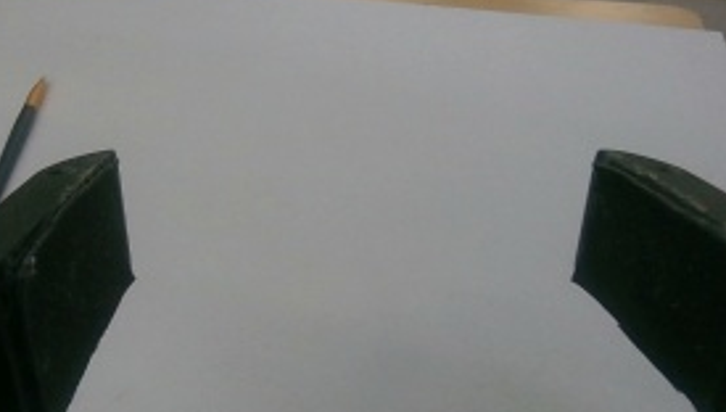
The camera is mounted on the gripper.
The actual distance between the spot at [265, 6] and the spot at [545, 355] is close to thirty-five centimetres.
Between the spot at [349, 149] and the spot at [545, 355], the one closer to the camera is the spot at [545, 355].
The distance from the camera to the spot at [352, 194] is twenty-six centimetres.
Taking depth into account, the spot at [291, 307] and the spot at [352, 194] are seven centimetres apart.
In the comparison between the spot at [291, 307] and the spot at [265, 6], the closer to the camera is the spot at [291, 307].
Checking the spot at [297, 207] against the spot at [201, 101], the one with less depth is the spot at [297, 207].
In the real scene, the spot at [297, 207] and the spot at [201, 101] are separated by twelve centimetres, point to point.
